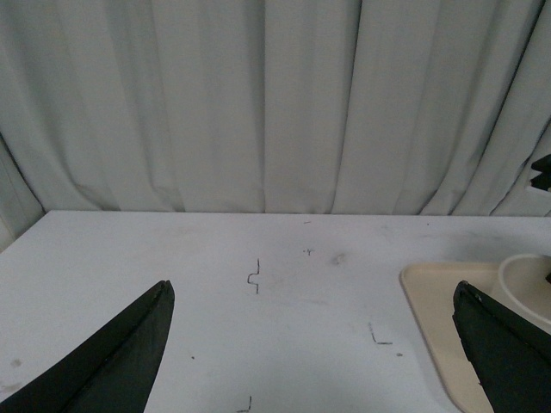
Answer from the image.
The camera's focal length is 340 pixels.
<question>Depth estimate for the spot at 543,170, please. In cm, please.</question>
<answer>The spot at 543,170 is at a depth of 38.5 cm.</answer>
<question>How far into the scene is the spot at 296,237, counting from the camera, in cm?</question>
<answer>The spot at 296,237 is at a depth of 55.4 cm.</answer>
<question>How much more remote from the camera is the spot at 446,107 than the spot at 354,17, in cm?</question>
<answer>In this image, the spot at 446,107 is behind the spot at 354,17 by roughly 7.2 cm.</answer>
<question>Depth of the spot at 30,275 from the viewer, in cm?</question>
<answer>The estimated depth of the spot at 30,275 from the camera is 47.5 cm.</answer>
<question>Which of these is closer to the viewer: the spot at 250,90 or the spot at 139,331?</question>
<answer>Between the spot at 250,90 and the spot at 139,331, the one that comes first in depth is the spot at 139,331.</answer>
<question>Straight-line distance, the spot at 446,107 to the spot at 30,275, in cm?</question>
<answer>Straight-line distance, the spot at 446,107 to the spot at 30,275: 63.4 cm.</answer>
